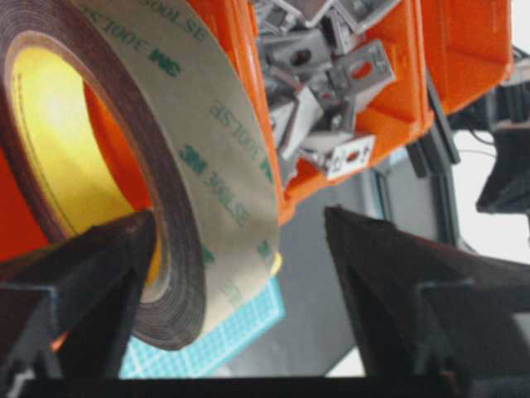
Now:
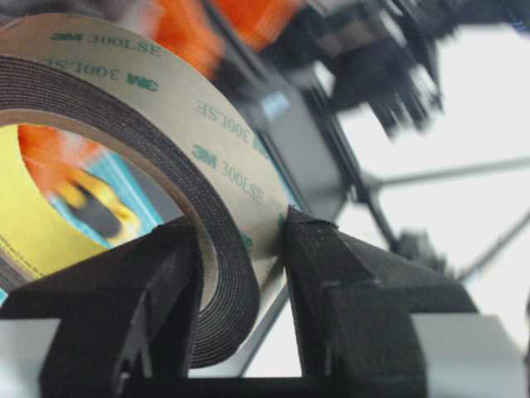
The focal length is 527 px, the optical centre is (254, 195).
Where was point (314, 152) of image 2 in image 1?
[420, 206]
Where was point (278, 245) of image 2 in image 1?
moved
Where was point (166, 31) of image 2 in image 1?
[395, 106]
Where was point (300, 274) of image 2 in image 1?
on the gripper
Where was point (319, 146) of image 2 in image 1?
[426, 201]
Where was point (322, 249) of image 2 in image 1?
on the gripper
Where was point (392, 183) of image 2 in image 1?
hidden
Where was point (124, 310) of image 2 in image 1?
on the gripper
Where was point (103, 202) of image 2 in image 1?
hidden
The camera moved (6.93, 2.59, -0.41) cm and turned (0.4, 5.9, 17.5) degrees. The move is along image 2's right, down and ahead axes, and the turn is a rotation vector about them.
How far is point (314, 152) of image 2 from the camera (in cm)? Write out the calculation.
Same point in image 1: (420, 206)
Lens distortion: small
Corrected for the turn = (420, 206) rotated by (-0.4, -5.9, -17.5) degrees = (359, 168)
Parallax in x = 359 - 314 = 45 px
Pixels from centre = 359 - 254 = 105 px
Depth = (focal length · move right - pixels from centre · move ahead) / parallax = (527 · 6.93 - 105 · (-0.41)) / 45 = (3652.11 - (-43.05)) / 45 = 3695.16 / 45 = 82.1 cm
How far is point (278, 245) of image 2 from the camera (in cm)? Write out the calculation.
Same point in image 1: it moved, so can't triangulate
Estimated depth ≈ 14.0 cm
